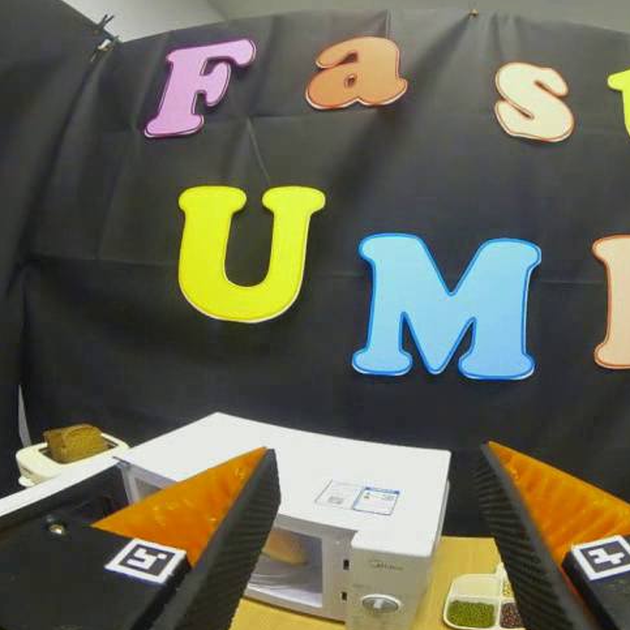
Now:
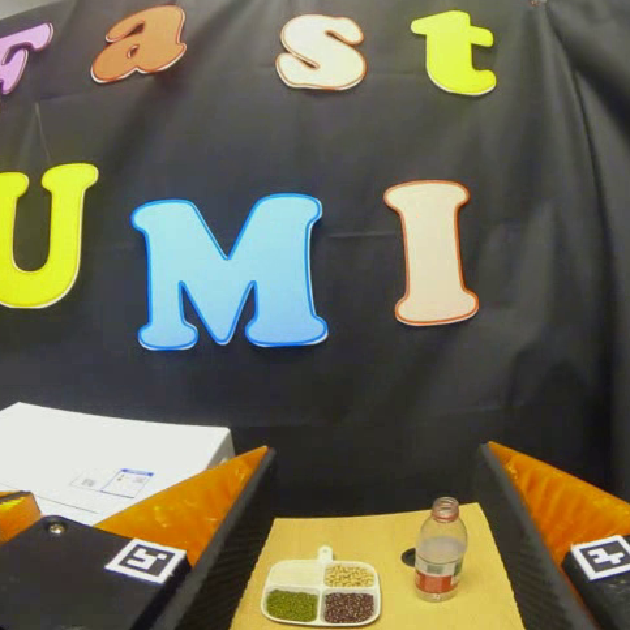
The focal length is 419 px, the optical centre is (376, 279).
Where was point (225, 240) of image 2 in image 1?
[449, 277]
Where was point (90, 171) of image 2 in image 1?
[316, 196]
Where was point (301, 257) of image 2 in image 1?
[520, 299]
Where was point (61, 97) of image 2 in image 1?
[275, 117]
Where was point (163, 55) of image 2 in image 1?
[385, 89]
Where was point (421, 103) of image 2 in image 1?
[623, 159]
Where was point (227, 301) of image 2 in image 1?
[446, 334]
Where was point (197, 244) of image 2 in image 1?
[423, 278]
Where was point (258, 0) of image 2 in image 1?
[465, 42]
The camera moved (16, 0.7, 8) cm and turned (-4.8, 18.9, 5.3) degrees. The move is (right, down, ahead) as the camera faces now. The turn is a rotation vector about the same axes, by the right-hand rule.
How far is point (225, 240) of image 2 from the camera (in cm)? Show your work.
Same point in image 1: (449, 277)
Lens distortion: too large to triangulate
Depth by eye ~ 77.8 cm
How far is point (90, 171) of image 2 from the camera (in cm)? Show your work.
Same point in image 1: (316, 196)
Lens distortion: too large to triangulate
Depth by eye ~ 68.6 cm
